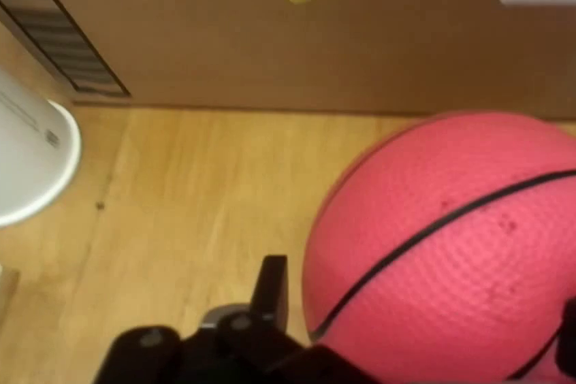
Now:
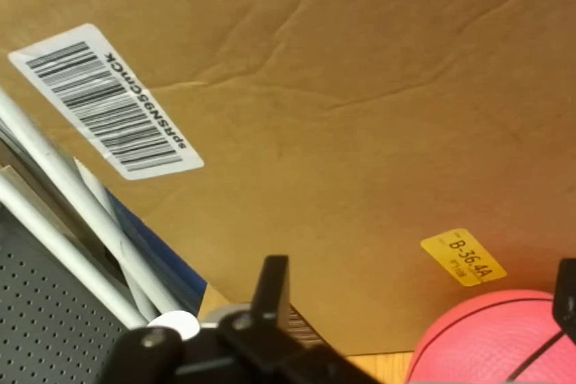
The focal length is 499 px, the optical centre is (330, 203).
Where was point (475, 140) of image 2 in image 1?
out of view
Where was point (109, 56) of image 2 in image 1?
out of view
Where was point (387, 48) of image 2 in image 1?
out of view
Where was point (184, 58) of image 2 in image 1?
out of view
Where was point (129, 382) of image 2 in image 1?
on the gripper
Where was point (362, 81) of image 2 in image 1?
out of view
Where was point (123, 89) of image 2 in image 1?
out of view
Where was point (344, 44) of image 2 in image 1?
out of view
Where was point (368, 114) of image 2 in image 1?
out of view
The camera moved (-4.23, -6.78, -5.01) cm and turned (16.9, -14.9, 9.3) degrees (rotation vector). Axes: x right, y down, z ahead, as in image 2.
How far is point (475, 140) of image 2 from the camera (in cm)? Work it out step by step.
Same point in image 1: out of view, so can't triangulate
Depth by eye ≈ 19.8 cm
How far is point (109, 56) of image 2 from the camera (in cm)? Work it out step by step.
Same point in image 1: out of view, so can't triangulate
Depth by eye ≈ 19.4 cm
